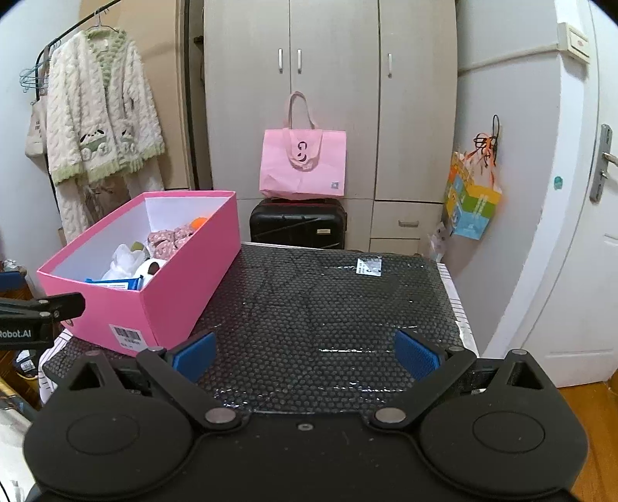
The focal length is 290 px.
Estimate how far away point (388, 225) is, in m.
1.278
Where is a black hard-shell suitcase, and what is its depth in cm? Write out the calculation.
Location: (316, 222)
Endpoints: (249, 223), (346, 223)
Span in the image = 346 - 249 = 97 px
Physical span ~ 35.5 cm
Depth = focal length * physical span / span in the image = 290 * 35.5 / 97 = 106.1 cm
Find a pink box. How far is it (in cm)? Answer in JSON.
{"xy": [159, 314], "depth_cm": 26.7}
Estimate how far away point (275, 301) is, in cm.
40.1
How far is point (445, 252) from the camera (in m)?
1.204
